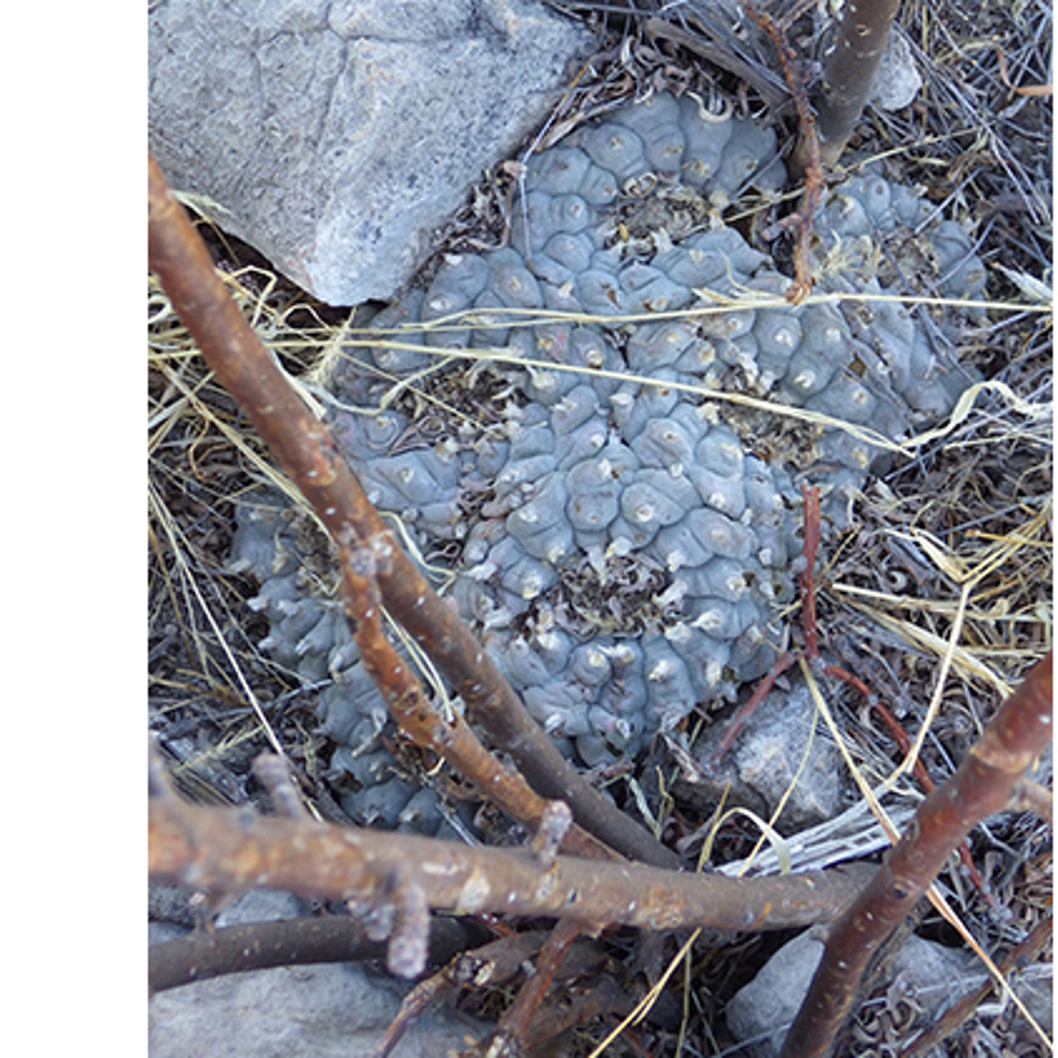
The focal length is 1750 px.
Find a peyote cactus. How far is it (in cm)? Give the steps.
Pixel: (623, 432)
Endpoints: (327, 728), (878, 176)
Size in pixels = √((878 − 327)² + (728 − 176)²) = 780 px
Physical size ≈ 24.9 cm
Distance = focal length × physical size / size in pixels = 1750 × 24.9 / 780 = 55.9 cm
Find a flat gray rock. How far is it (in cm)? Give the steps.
Pixel: (342, 83)
Endpoints: (151, 63), (552, 109)
Size in pixels = √((552 − 151)² + (109 − 63)²) = 404 px
Physical size ≈ 12.7 cm
Distance = focal length × physical size / size in pixels = 1750 × 12.7 / 404 = 55.0 cm
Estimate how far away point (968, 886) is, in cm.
54.7
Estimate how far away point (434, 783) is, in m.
0.539
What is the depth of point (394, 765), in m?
0.547
